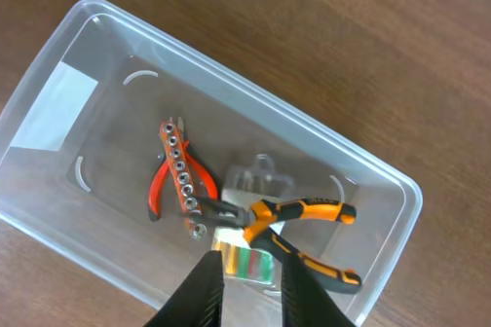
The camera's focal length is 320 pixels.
**In which lateral direction, left or right, does the orange pliers near [200, 169] sit relative to the gripper? Answer in a sentence.**
I'd say left.

**In gripper-forward terms, how far away is the orange pliers near [200, 169] from the tips (cm)? Round it. Answer in a sentence.**
I'd say 23 centimeters.

**gripper to the container near [116, 78] move?? left right up down fwd back
[cm] Round it. Reply in plain English.**
Looks like 15 centimeters to the left, 0 centimeters up and 27 centimeters forward.

